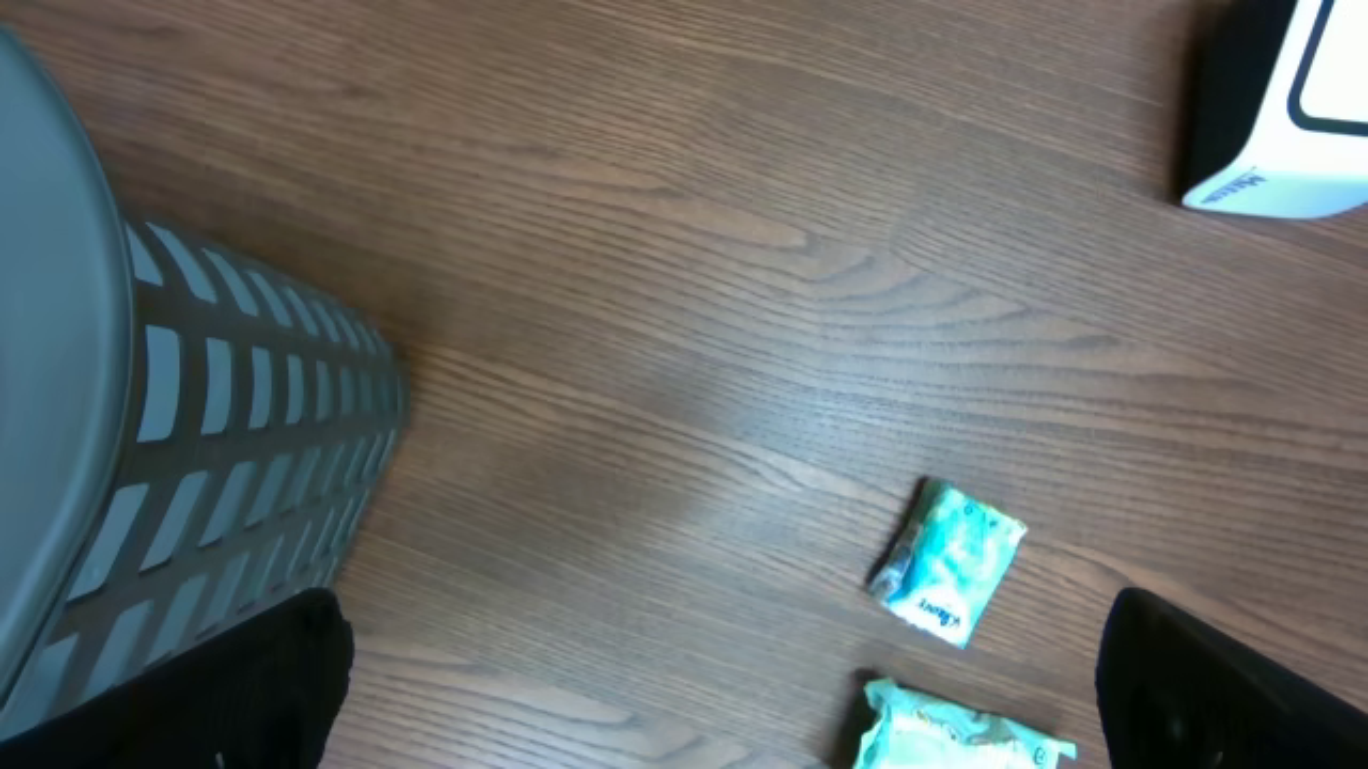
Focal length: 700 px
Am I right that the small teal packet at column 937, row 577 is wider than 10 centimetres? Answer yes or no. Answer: No.
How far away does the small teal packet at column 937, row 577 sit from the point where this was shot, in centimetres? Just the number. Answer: 35.5
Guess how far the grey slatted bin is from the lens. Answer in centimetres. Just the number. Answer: 17.4
